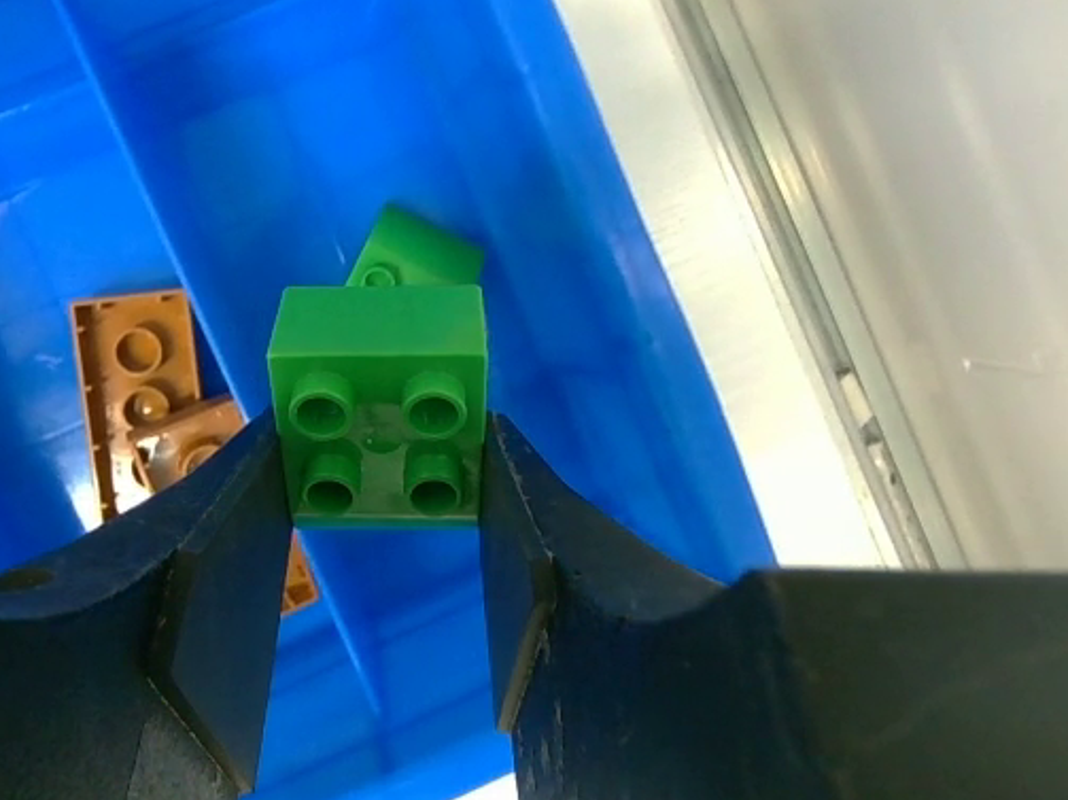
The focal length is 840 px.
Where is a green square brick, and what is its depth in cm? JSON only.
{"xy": [379, 372], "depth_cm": 13.0}
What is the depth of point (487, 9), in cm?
16.6
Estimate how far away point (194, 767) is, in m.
0.082
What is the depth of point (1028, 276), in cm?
21.8
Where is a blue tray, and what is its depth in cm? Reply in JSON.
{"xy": [166, 64], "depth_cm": 23.4}
